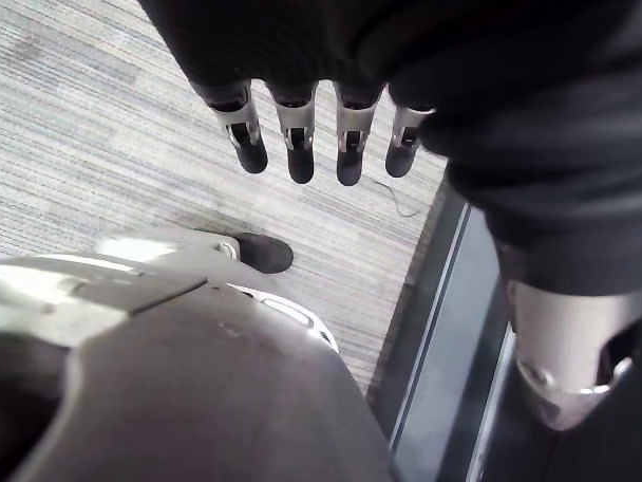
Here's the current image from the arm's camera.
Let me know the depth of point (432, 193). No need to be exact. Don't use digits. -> Sixty-three centimetres.
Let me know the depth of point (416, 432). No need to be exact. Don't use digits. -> Forty-nine centimetres.
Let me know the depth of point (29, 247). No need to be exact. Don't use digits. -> Fifty centimetres.
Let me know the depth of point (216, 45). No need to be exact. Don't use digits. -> Eight centimetres.
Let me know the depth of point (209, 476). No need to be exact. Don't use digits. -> Six centimetres.
